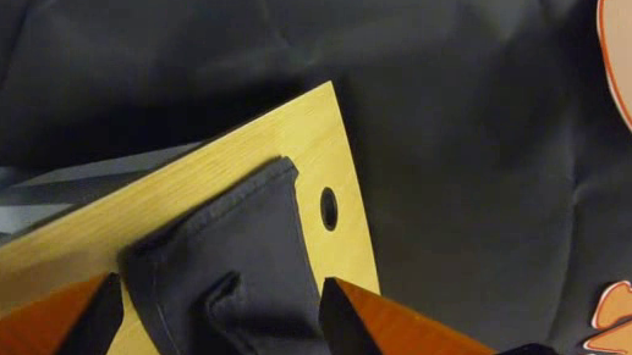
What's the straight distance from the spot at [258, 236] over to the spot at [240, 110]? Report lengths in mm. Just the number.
425
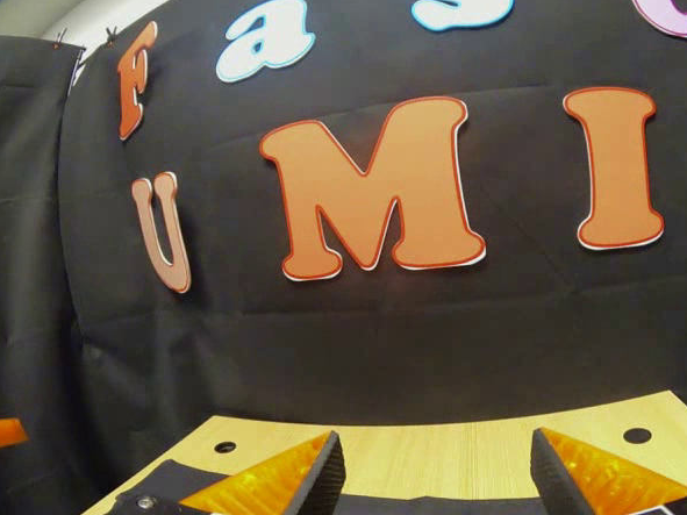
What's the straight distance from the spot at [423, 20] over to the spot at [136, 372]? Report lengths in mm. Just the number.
1097
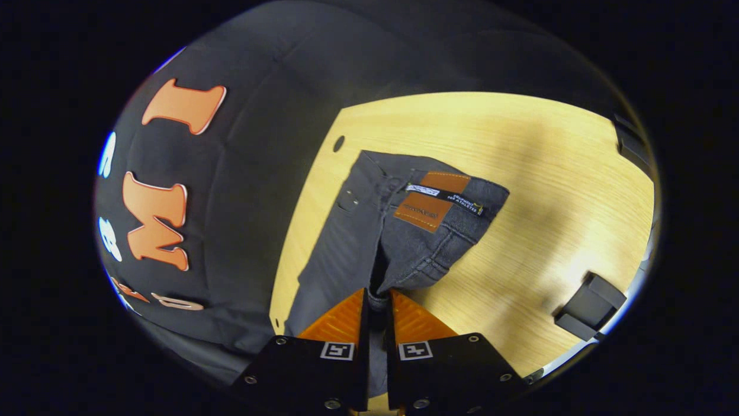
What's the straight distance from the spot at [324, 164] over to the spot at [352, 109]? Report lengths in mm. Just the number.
220
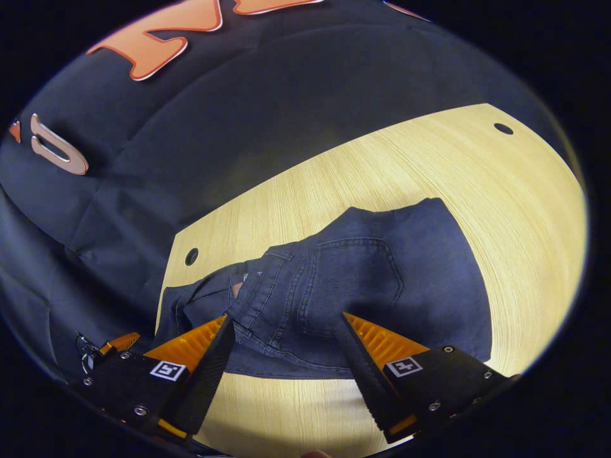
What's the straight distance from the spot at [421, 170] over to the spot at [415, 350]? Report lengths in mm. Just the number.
342
